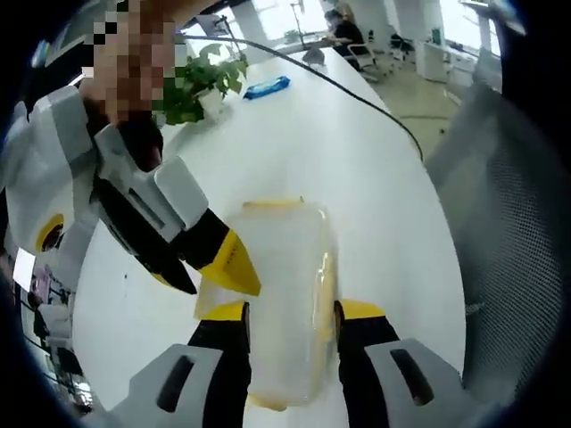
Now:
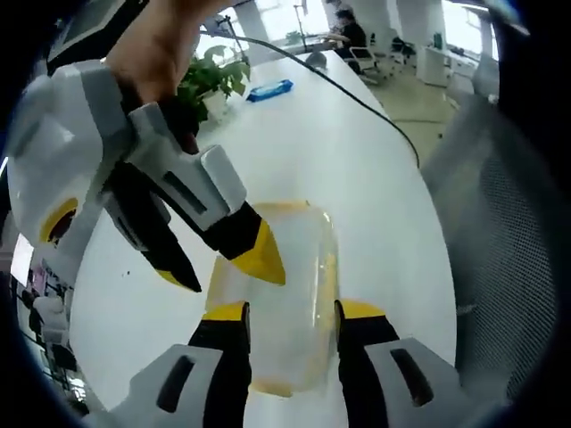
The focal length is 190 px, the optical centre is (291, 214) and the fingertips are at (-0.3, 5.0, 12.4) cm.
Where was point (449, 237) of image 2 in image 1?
[455, 234]
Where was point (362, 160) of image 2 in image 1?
[362, 156]
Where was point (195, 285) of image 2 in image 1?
[190, 287]
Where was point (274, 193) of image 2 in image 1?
[267, 191]
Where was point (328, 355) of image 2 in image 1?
[328, 358]
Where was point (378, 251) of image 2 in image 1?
[381, 250]
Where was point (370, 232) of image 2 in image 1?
[371, 229]
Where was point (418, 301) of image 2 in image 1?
[425, 303]
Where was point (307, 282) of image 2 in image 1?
[304, 282]
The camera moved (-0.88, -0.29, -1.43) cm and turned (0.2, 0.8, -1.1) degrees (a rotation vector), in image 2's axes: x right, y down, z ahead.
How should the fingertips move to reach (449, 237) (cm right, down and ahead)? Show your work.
Match in image 1: (455, 234)
Lens distortion: too large to triangulate
Depth ≈ 20.9 cm
Right of the camera ≈ 23.7 cm
Down from the camera ≈ 3.5 cm
Offset = (right, down, depth) − fingertips = (23.7, 3.5, 20.9) − (-0.3, 5.0, 12.4) = (24.0, -1.5, 8.5) cm
Between the fingers? no
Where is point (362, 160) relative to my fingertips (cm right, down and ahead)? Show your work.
Match in image 1: (362, 156)
Lens distortion: small
Corrected for the turn = (362, 156) rotated by (-0.2, -0.8, 1.1) degrees = (360, 158)
Disparity in x = 360 − 362 = -2 px, too small to triangulate
Depth ≈ 30.8 cm
Right of the camera ≈ 12.6 cm
Down from the camera ≈ -9.4 cm
Offset = (right, down, depth) − fingertips = (12.6, -9.4, 30.8) − (-0.3, 5.0, 12.4) = (12.9, -14.4, 18.4) cm
Between the fingers? no
